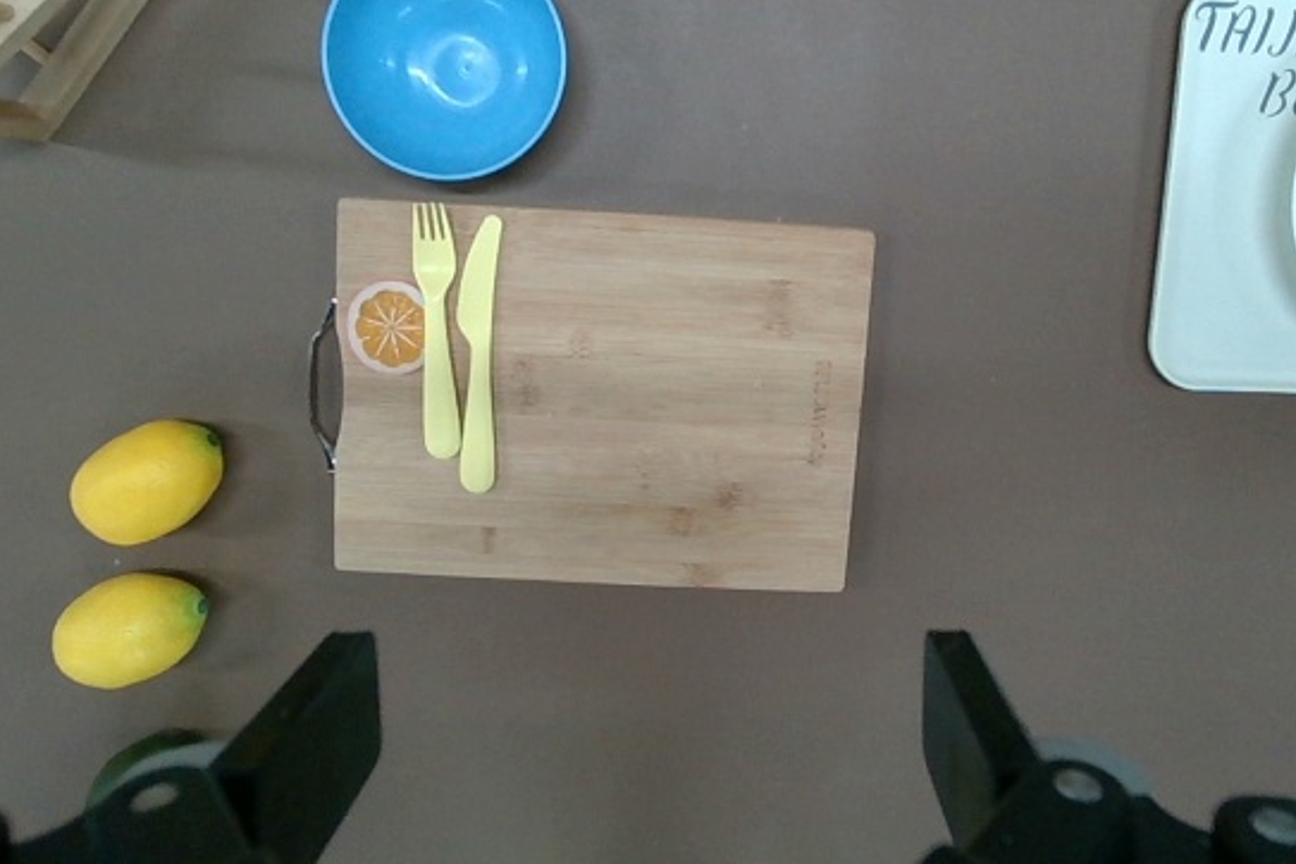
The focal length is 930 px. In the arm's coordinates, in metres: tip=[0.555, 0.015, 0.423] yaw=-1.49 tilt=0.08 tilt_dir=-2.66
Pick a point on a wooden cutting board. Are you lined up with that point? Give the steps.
Wooden cutting board: pixel (681, 356)
Going straight down, the gripper lands at: (673, 291)
Error right in the image ≈ 0.004 m
Error up in the image ≈ -0.041 m
Image right, in the arm's axes = (cos(yaw), sin(yaw)) = (cos(-1.49), sin(-1.49)) = (0.081, -0.997)
Image up, in the arm's axes = (-sin(yaw), cos(yaw)) = (0.997, 0.081)
Move = error right × image right + error up × image up = 0.004 × (0.081, -0.997) + (-0.041) × (0.997, 0.081) = (-0.041, -0.007) m
Target = tip + move = (0.555, 0.015) + (-0.041, -0.007) = (0.514, 0.008) m
Distance to move = √((-0.041)² + (-0.007)²) = 0.042 m
Lined up (within 0.02 m)? 0.042 ≥ 0.02, so no
